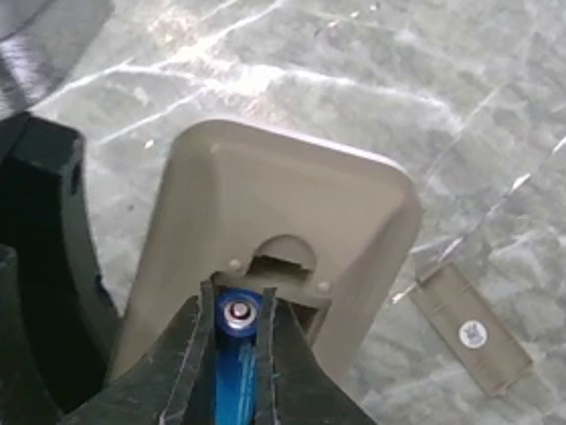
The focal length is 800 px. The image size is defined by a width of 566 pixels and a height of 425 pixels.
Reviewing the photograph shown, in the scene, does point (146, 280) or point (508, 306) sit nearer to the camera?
point (146, 280)

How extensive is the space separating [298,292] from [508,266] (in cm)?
21.3

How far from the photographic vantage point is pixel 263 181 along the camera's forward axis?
0.469 feet

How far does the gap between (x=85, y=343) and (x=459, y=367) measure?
19.5 cm

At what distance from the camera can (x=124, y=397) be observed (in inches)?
3.76

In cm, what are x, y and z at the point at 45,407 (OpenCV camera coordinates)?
(-4.8, 3.9, 15.9)

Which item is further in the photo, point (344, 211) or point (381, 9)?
point (381, 9)

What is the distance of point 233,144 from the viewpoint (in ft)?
0.466

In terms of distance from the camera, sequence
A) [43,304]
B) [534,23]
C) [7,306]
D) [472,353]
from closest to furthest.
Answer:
[7,306] → [43,304] → [472,353] → [534,23]

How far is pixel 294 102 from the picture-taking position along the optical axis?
0.357 m

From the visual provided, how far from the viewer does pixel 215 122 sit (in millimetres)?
144

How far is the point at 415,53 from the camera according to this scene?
1.173ft

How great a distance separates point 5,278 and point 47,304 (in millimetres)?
45

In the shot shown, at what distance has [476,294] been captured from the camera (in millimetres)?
338

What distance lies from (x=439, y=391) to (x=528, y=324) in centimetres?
4.7

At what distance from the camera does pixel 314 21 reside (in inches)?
14.28

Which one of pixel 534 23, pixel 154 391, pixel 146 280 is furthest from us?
pixel 534 23

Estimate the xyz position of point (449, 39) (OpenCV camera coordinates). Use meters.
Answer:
(0.074, -0.077, 0.357)

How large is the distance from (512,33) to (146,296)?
0.254 metres

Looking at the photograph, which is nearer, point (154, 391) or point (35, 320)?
point (154, 391)

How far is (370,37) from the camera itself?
1.180 ft

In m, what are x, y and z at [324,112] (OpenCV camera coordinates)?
(0.018, -0.045, 0.356)

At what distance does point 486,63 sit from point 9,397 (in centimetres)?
27.3
